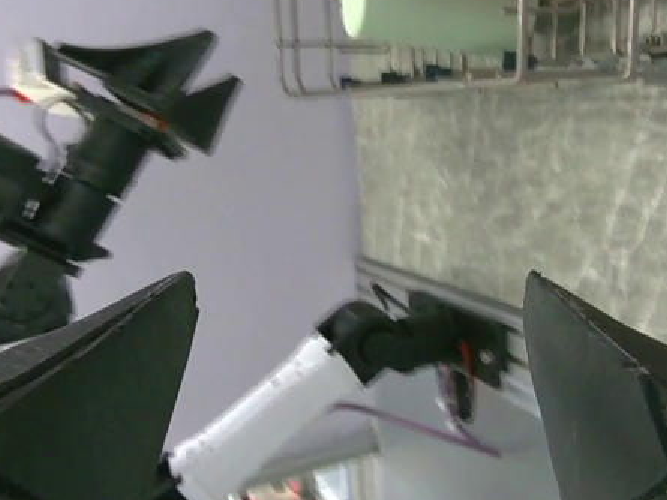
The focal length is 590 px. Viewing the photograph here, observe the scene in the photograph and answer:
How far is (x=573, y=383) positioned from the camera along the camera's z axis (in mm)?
106

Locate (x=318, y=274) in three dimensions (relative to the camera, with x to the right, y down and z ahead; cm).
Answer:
(-2.2, 3.7, 92.0)

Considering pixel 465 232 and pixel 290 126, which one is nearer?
pixel 465 232

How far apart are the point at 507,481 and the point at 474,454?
0.061m

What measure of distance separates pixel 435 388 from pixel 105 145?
477 mm

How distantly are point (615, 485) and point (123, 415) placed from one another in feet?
0.280

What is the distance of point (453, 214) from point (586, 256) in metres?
0.204

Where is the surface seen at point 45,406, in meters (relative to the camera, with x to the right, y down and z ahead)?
(-0.041, 0.022, 0.088)

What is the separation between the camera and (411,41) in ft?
1.366

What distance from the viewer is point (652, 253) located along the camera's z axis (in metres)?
0.401

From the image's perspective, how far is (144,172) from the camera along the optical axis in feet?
2.699

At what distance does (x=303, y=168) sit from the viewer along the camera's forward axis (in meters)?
0.892

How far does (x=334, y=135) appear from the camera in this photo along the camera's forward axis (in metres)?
0.902

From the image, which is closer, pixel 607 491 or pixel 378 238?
pixel 607 491

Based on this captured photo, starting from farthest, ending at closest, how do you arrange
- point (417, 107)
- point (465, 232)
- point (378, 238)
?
1. point (378, 238)
2. point (417, 107)
3. point (465, 232)

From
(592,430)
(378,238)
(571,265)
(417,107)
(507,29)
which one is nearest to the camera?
(592,430)

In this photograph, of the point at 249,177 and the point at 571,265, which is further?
the point at 249,177

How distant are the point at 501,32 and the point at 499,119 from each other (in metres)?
0.144

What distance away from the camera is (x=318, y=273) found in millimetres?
920

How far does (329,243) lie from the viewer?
92.0cm

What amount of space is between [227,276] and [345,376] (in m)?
0.328

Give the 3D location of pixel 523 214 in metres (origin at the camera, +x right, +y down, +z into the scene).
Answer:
(0.177, -0.033, 0.534)

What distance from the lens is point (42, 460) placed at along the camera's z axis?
0.088m
